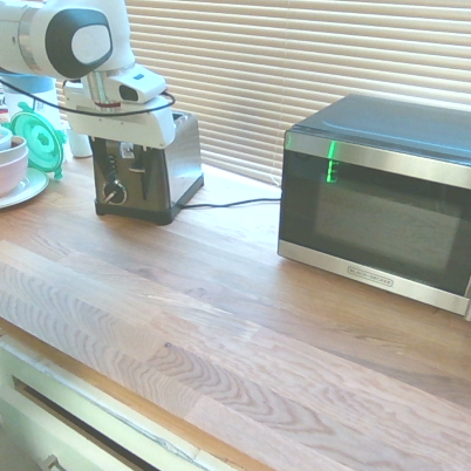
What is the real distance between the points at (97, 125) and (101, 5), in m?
0.198
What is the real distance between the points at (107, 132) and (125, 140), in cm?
3.7
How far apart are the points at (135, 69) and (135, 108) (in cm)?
6.2
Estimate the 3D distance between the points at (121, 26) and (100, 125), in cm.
16.9
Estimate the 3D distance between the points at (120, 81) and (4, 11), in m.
0.165
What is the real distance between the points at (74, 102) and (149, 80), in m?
0.147
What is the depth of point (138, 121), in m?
0.720
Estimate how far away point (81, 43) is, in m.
0.586
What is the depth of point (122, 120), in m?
0.733
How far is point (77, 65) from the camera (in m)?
0.591
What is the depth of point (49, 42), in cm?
56.3
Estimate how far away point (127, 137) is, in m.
0.747
